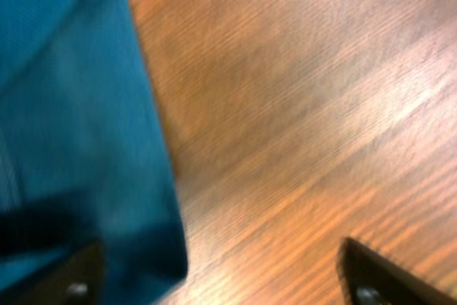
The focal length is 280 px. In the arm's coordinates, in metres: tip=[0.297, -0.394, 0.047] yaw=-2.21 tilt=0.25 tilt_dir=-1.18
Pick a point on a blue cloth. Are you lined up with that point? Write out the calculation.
Blue cloth: at (52, 96)
Where the gripper would land: (209, 191)
Error right in the image ≈ -0.071 m
Error up in the image ≈ 0.051 m
Image right, in the arm's axes = (cos(yaw), sin(yaw)) = (cos(-2.21), sin(-2.21)) = (-0.597, -0.803)
Image up, in the arm's axes = (-sin(yaw), cos(yaw)) = (0.803, -0.597)
Move = error right × image right + error up × image up = -0.071 × (-0.597, -0.803) + 0.051 × (0.803, -0.597) = (0.083, 0.027) m
Target = tip + move = (0.297, -0.394) + (0.083, 0.027) = (0.380, -0.367) m
Distance to move = √(0.083² + 0.027²) = 0.087 m
Lined up (within 0.02 m)? 0.087 ≥ 0.02, so no
